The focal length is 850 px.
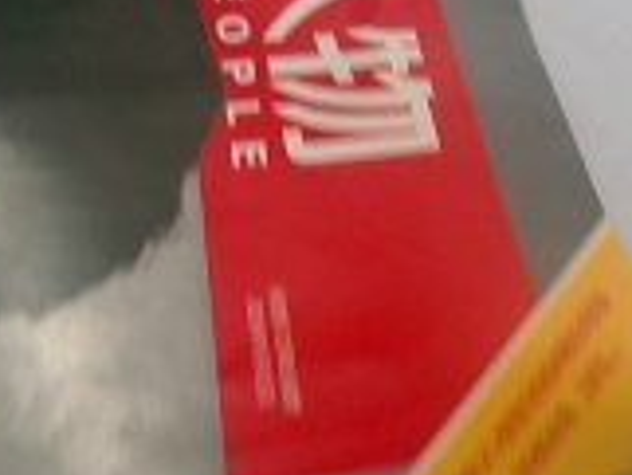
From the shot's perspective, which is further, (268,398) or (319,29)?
(319,29)

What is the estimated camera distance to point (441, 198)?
14.5 cm

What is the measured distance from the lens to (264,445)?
121mm

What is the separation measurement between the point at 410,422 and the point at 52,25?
98 millimetres

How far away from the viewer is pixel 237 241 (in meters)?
0.138

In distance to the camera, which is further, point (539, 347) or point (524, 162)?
point (524, 162)

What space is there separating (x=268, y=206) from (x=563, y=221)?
0.162ft

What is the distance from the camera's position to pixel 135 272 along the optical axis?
0.447ft

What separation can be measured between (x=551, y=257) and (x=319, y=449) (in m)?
0.052

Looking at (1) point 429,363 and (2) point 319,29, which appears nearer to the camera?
(1) point 429,363

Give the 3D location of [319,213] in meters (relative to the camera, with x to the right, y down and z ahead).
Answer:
(0.000, -0.004, 0.142)

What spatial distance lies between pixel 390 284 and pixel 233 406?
0.032 metres

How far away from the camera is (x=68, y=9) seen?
16.2 cm

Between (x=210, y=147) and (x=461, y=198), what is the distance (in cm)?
4.4

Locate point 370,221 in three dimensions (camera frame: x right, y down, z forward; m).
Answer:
(0.009, -0.002, 0.142)

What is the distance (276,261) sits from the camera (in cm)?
13.7

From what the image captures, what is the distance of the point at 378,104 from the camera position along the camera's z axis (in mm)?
156

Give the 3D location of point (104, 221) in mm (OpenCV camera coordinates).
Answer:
(-35, -2, 140)

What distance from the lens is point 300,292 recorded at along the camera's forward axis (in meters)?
0.134

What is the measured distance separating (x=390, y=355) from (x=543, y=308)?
0.025 m

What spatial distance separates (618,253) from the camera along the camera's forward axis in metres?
0.136
